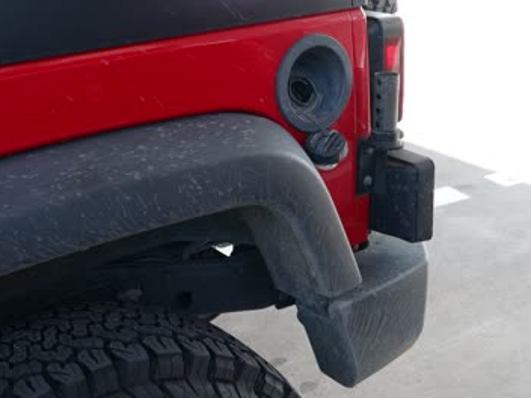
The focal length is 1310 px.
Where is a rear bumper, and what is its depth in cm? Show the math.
Location: (371, 312)
Edges: (328, 374), (420, 244)
Apparent size = sqrt((420 - 328)^2 + (374 - 244)^2) = 159 px
Physical size ≈ 31.2 cm
Depth = focal length * physical size / apparent size = 1310 * 31.2 / 159 = 257.1 cm
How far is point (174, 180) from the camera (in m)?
2.187
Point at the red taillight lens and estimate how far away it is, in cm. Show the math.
Location: (386, 47)
Edges: (379, 12), (400, 118)
Apparent size = sqrt((400 - 379)^2 + (118 - 12)^2) = 108 px
Physical size ≈ 21.5 cm
Depth = focal length * physical size / apparent size = 1310 * 21.5 / 108 = 260.8 cm
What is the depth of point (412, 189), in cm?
262.4
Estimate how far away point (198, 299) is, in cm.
268.9
